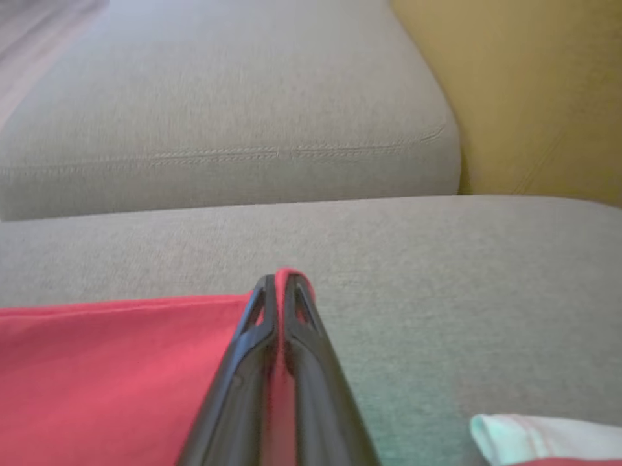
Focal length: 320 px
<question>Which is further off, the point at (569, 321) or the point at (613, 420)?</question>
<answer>point at (569, 321)</answer>
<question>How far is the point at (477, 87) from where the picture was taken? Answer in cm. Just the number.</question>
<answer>36.6</answer>
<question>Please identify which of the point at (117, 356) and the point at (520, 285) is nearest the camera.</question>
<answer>point at (117, 356)</answer>
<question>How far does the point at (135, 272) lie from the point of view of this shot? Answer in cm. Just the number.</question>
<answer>17.2</answer>
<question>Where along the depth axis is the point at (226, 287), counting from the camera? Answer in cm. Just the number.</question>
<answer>16.6</answer>
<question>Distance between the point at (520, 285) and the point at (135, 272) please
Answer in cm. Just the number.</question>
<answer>21.4</answer>
